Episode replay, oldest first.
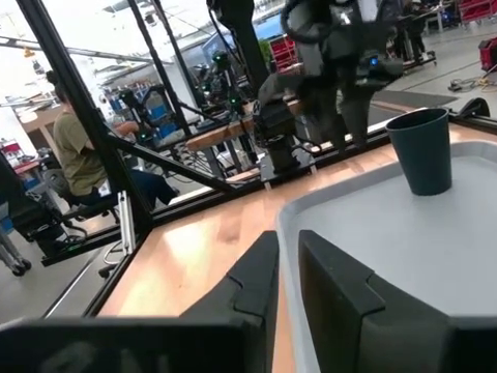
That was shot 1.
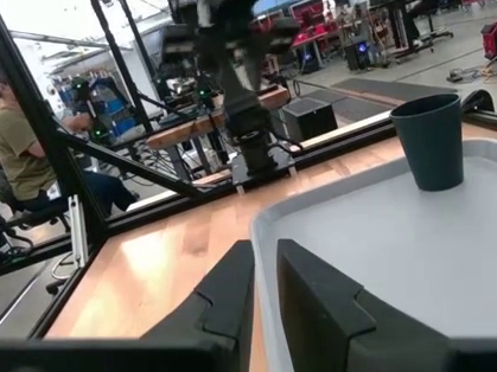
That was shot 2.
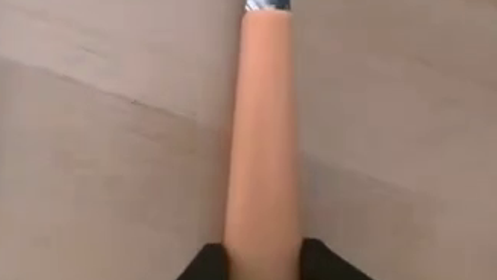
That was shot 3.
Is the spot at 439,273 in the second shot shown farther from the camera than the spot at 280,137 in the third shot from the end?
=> No.
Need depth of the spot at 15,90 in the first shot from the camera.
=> Approx. 4.244 m.
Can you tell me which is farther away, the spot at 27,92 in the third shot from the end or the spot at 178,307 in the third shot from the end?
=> The spot at 27,92 in the third shot from the end.
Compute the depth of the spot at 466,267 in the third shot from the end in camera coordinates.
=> Approx. 0.312 m.
